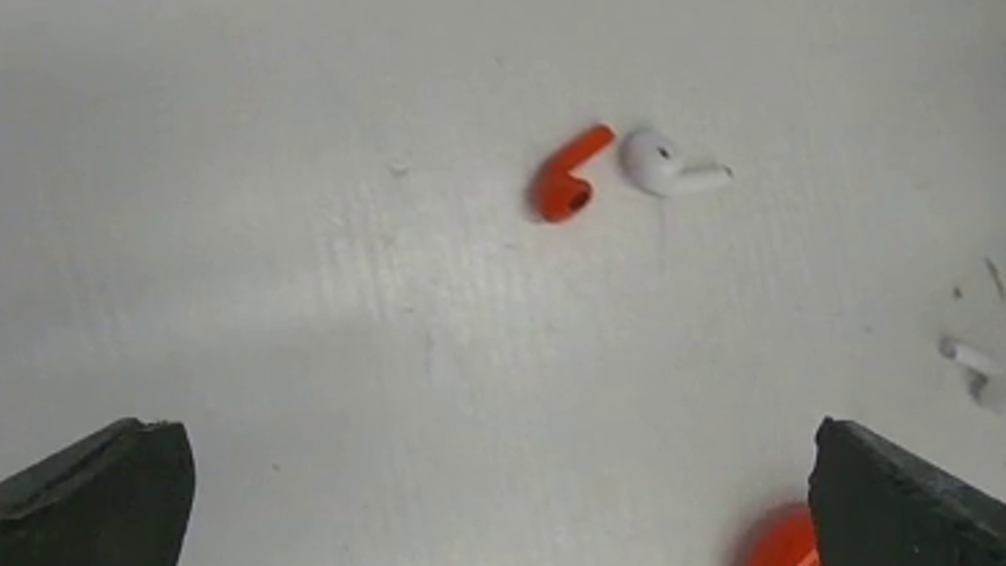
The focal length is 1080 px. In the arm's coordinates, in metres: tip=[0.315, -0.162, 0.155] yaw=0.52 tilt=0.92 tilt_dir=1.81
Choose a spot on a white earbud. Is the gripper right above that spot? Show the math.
White earbud: pixel (650, 160)
Where the gripper would land: (316, 377)
Error right in the image ≈ 0.092 m
Error up in the image ≈ 0.059 m
Image right, in the arm's axes = (cos(yaw), sin(yaw)) = (cos(0.52), sin(0.52)) = (0.868, 0.497)
Image up, in the arm's axes = (-sin(yaw), cos(yaw)) = (-0.497, 0.868)
Move = error right · image right + error up · image up = 0.092 · (0.868, 0.497) + 0.059 · (-0.497, 0.868) = (0.051, 0.097) m
Goal = tip + move = (0.315, -0.162) + (0.051, 0.097) = (0.366, -0.065) m
Distance to move = √(0.051² + 0.097²) = 0.110 m
Lined up (within 0.02 m)? 0.110 ≥ 0.02, so no
